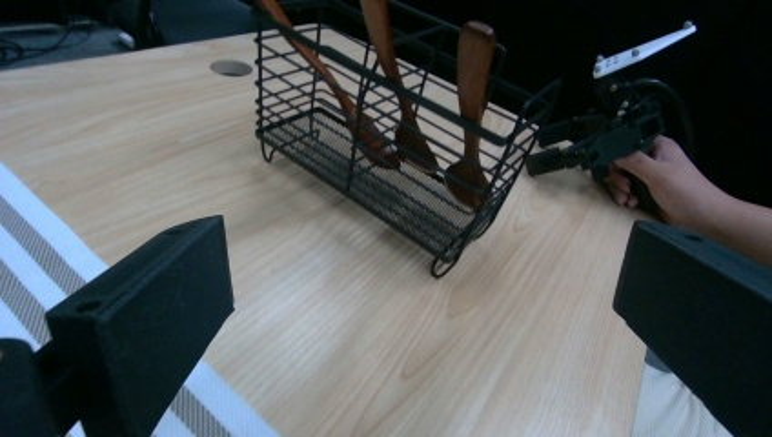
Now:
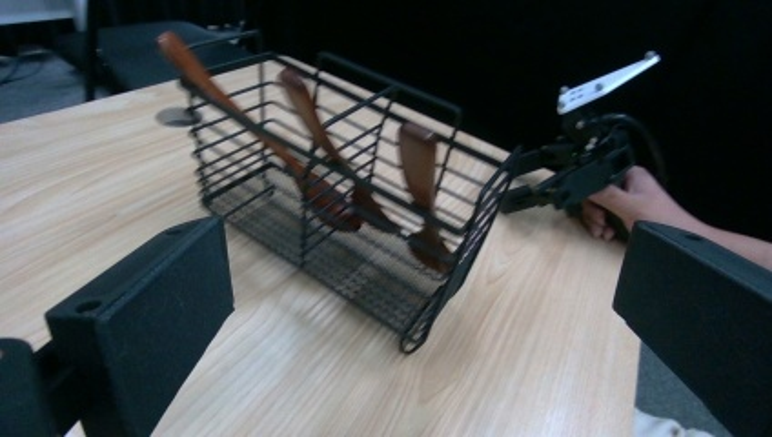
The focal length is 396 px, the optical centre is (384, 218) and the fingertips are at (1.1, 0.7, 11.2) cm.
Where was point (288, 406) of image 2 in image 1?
[329, 306]
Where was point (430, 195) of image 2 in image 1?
[478, 109]
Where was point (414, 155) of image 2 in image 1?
[472, 53]
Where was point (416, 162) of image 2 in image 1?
[472, 63]
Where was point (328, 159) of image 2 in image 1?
[385, 75]
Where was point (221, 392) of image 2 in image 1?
[271, 287]
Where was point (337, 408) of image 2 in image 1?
[373, 313]
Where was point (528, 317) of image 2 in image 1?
[551, 262]
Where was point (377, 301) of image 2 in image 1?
[416, 228]
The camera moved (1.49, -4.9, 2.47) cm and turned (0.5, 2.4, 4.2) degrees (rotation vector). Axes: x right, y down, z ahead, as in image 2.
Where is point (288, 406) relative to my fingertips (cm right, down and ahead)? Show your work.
In image 1: (329, 306)
Lens distortion: small
With the camera's turn undone = (329, 306) rotated by (-0.5, -2.4, -4.2) degrees = (319, 315)
Parallax in y = 315 − 406 = -91 px
Pixels from centre = 315 − 218 = 97 px
Depth = (focal length × move down − pixels from centre × move ahead) ÷ parallax = (396 × (-4.9) − 97 × 2.47) ÷ (-91) = (-1940.4 − 239.59) ÷ (-91) = -2179.99 ÷ (-91) = 24.0 cm
Right of the camera ≈ -5.8 cm
Down from the camera ≈ 11.6 cm
Offset = (right, down, depth) − fingertips = (-5.8, 11.6, 24.0) − (1.1, 0.7, 11.2) = (-6.9, 10.9, 12.8) cm
Is that point where the fingertips would close? no
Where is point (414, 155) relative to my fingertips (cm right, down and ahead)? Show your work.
In image 1: (472, 53)
Lens distortion: small
With the camera's turn undone = (472, 53) rotated by (-0.5, -2.4, -4.2) degrees = (442, 53)
Parallax in y = 53 − 155 = -102 px
Pixels from centre = 53 − 218 = -165 px
Depth = (focal length × move down − pixels from centre × move ahead) ÷ parallax = (396 × (-4.9) − (-165) × 2.47) ÷ (-102) = (-1940.4 − (-407.55)) ÷ (-102) = -1532.85 ÷ (-102) = 15.0 cm
Right of the camera = (x − centre x) × depth ÷ focal length = (414 − 384) × 15.0 ÷ 396 = 1.1 cm
Down from the camera = (y − centre y) × depth ÷ focal length = (155 − 218) × 15.0 ÷ 396 = -2.4 cm
Offset = (right, down, depth) − fingertips = (1.1, -2.4, 15.0) − (1.1, 0.7, 11.2) = (0.0, -3.1, 3.8) cm
Is that point where the fingertips would close? no
